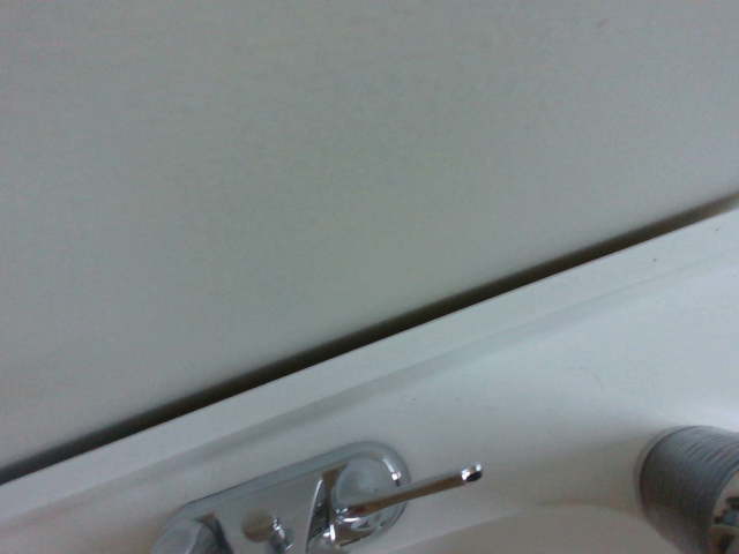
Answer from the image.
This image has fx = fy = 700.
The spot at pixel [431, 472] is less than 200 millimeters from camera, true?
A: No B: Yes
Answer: A
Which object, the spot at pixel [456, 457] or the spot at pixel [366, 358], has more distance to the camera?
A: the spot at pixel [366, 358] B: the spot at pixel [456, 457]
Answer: B
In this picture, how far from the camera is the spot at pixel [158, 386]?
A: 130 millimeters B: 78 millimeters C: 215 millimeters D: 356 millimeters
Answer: D
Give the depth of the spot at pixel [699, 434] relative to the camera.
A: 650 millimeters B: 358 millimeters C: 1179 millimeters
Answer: B
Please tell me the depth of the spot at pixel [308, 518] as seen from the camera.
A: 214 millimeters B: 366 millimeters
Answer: B
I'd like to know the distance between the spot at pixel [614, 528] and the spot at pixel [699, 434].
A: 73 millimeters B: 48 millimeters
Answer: A
